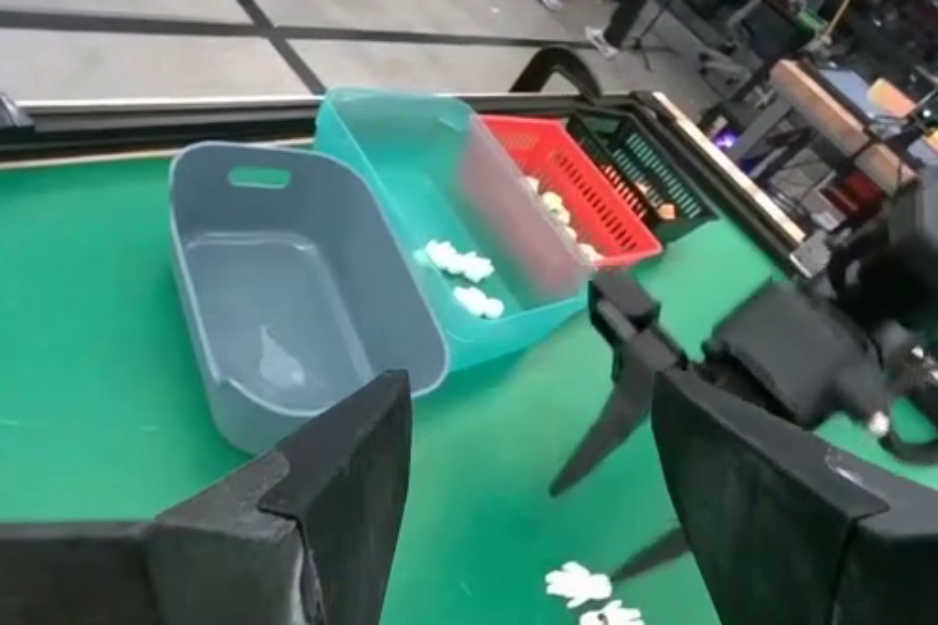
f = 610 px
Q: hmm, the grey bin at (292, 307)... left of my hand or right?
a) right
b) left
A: b) left
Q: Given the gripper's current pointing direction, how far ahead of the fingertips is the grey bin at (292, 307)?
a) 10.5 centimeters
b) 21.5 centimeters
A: b) 21.5 centimeters
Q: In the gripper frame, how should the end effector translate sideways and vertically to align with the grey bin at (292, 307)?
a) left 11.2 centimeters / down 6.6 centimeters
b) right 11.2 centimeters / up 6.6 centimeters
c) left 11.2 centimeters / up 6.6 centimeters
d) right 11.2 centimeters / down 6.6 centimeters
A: a) left 11.2 centimeters / down 6.6 centimeters
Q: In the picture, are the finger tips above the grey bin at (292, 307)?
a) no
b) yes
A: a) no
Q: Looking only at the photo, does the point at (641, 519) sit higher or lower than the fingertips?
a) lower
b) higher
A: a) lower
